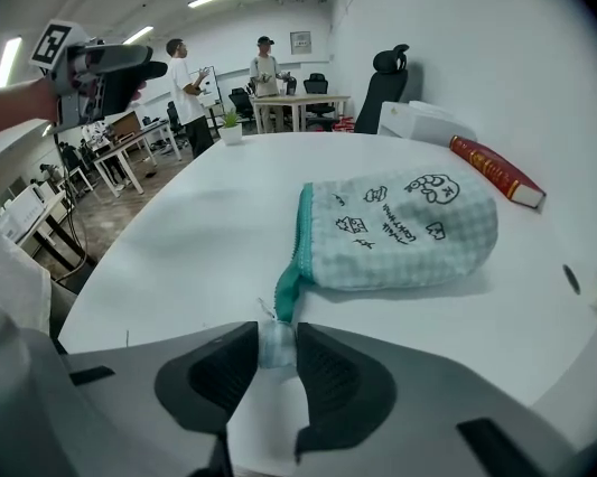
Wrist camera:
Give me the depth of pixel (198, 299).
[1] 124 millimetres
[2] 63 millimetres
Answer:
1
how far the zipper at (294, 256) from pixel (198, 299)
[1] 21 millimetres
[2] 90 millimetres
[3] 44 millimetres
[4] 10 millimetres
Answer:
2
Of pixel (207, 320) and pixel (310, 108), which has the smaller depth?
[1] pixel (207, 320)
[2] pixel (310, 108)
Answer:
1
Tell me how much more distant pixel (122, 249) is than pixel (427, 264).
[1] 134 millimetres
[2] 69 millimetres
[3] 36 millimetres
[4] 19 millimetres
Answer:
3
How much further away from here is pixel (122, 216) than the zipper at (294, 256)?
[1] 1365 millimetres
[2] 5579 millimetres
[3] 2760 millimetres
Answer:
1
Find the depth of pixel (409, 271).
[1] 208 millimetres
[2] 357 millimetres
[3] 71 millimetres
[4] 121 millimetres
Answer:
4
